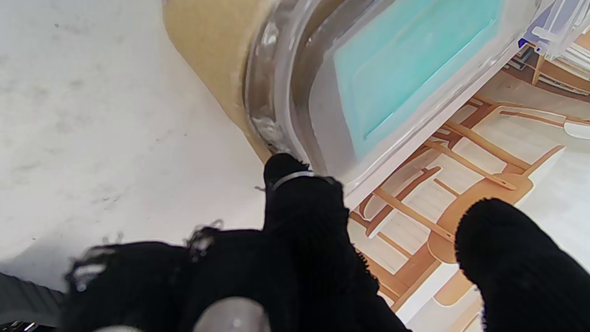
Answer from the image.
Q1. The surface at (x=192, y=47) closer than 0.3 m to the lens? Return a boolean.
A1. true

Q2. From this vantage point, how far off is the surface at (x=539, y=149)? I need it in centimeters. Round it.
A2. The camera is 48 cm from the surface at (x=539, y=149).

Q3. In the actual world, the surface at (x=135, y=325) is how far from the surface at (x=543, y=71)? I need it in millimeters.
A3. Around 717 mm.

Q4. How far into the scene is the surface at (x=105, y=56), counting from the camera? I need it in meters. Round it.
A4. 0.13 m, roughly.

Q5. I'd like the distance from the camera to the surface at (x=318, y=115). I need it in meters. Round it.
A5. I'd say 0.11 m.

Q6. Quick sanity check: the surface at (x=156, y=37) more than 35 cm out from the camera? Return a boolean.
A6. false

